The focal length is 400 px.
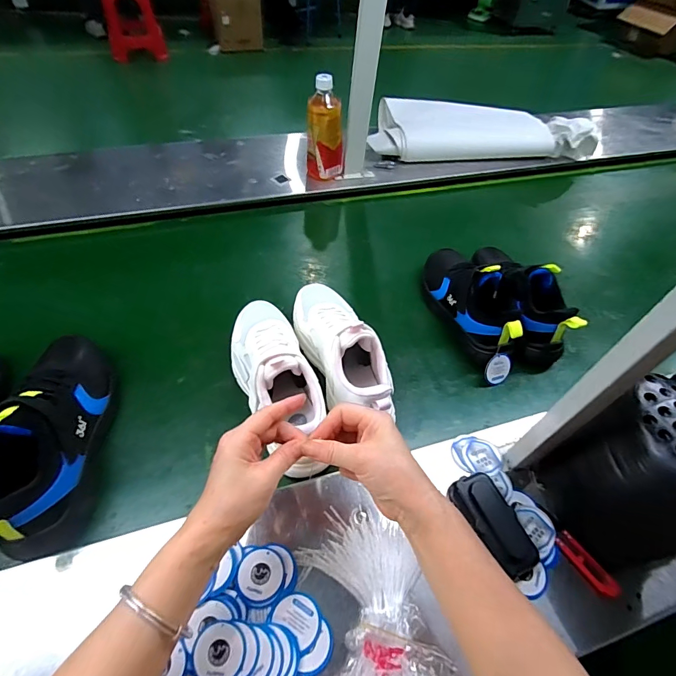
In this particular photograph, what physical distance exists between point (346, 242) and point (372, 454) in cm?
53.0

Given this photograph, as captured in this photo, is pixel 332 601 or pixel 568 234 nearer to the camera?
pixel 332 601

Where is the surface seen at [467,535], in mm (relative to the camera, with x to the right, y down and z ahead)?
(101, 154, 311)

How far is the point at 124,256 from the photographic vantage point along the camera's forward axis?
0.69m

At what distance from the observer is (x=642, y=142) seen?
1.09 metres

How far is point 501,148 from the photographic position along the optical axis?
94.1 centimetres

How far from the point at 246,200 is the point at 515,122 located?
0.66 meters

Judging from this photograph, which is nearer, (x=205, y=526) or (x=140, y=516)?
(x=205, y=526)

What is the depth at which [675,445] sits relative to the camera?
356 millimetres

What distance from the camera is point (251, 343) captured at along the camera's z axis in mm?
538

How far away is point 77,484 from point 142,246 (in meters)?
0.43

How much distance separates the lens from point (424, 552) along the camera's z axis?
0.32 meters

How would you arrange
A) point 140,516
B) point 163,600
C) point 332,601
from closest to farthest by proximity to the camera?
point 163,600 < point 332,601 < point 140,516

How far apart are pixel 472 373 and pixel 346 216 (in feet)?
1.36

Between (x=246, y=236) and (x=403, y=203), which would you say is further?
(x=403, y=203)

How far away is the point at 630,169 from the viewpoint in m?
1.04

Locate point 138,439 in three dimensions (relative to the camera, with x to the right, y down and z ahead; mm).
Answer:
(-257, 130, 514)

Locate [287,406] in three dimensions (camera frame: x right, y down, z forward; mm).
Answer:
(-48, 64, 378)

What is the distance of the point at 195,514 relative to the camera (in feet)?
1.07

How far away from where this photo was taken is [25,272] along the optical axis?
66.4 cm

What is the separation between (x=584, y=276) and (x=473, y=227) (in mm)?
232

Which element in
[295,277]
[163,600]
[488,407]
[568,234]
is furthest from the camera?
[568,234]

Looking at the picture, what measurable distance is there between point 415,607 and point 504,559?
4.28 inches
